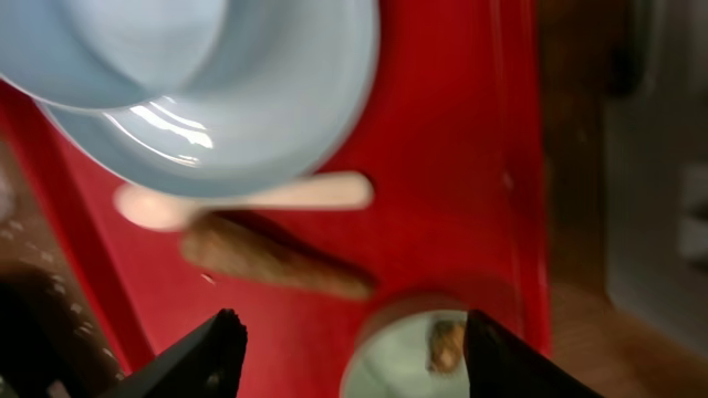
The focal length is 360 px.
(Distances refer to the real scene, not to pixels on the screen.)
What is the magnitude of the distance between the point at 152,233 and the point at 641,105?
31.0 centimetres

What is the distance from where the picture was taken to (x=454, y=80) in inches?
8.63

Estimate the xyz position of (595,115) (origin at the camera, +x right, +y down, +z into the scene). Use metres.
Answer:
(0.160, -0.056, 0.235)

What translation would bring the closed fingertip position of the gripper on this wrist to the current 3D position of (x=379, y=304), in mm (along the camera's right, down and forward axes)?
(20, 42, 166)

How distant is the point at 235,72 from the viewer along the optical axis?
0.206 m

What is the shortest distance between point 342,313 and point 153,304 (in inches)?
5.20

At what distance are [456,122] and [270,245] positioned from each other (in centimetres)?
14.0

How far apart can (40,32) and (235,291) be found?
18.2cm

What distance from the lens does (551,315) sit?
0.915 feet

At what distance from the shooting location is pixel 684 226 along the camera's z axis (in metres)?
0.200

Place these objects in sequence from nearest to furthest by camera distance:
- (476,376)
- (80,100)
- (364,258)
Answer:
(476,376), (80,100), (364,258)

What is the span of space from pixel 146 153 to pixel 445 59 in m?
0.187

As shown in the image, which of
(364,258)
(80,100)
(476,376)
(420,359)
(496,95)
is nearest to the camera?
(476,376)

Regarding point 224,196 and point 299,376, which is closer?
point 224,196

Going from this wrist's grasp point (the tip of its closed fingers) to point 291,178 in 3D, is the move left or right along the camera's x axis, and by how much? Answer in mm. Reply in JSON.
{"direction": "left", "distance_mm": 36}

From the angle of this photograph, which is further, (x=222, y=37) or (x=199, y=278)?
(x=199, y=278)

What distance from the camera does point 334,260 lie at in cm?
24.7

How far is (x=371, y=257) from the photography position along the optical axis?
249mm

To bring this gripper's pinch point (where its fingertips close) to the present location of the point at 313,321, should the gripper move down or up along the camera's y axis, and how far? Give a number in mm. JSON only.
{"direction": "down", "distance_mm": 54}

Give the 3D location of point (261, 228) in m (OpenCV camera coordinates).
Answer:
(-0.061, 0.018, 0.237)

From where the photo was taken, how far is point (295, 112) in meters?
0.214

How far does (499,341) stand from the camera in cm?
7.3

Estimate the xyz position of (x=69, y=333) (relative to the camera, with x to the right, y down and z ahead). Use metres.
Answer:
(-0.202, 0.094, 0.251)

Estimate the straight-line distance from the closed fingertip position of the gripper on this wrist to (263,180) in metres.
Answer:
0.137

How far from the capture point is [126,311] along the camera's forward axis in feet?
0.800

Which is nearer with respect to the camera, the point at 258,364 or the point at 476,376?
the point at 476,376

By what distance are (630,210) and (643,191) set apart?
0.73 inches
